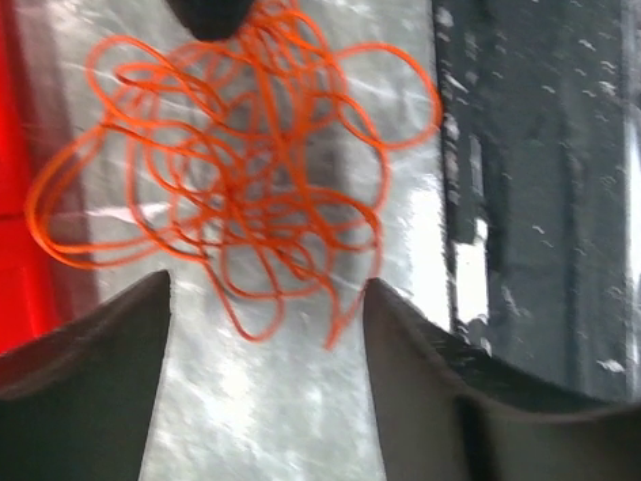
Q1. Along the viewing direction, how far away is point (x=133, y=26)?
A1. 18.6 cm

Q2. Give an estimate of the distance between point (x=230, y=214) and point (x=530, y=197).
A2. 10.9 cm

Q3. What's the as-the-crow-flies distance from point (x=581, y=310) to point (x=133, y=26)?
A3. 19.4 cm

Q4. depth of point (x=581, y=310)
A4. 20.1 cm

